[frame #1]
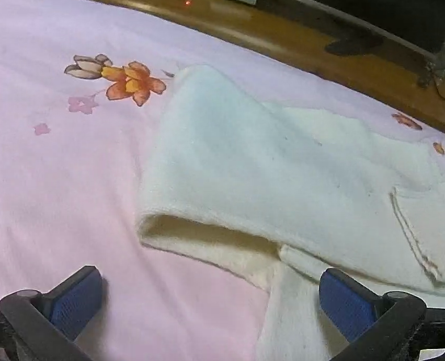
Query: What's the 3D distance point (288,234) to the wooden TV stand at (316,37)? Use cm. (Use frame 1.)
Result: ~65.4 cm.
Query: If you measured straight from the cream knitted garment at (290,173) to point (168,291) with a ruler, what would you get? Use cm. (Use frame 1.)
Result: ~10.0 cm.
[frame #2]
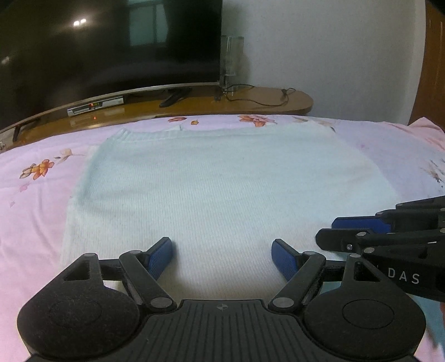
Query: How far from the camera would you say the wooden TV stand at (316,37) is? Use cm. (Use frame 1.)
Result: ~73.2 cm.
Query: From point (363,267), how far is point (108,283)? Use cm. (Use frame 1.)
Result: ~11.7 cm.
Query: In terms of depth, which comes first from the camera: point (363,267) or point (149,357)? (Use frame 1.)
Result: Point (149,357).
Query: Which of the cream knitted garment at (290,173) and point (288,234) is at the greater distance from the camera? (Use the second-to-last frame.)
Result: The cream knitted garment at (290,173).
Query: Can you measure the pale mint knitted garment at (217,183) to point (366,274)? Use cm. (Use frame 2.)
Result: ~17.1 cm.
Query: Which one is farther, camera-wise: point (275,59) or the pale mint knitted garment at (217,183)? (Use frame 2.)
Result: Point (275,59).
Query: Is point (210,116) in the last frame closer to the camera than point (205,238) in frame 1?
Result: Nope.
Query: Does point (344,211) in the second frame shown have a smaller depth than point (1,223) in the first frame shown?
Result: Nope.
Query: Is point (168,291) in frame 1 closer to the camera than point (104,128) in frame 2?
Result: Yep.
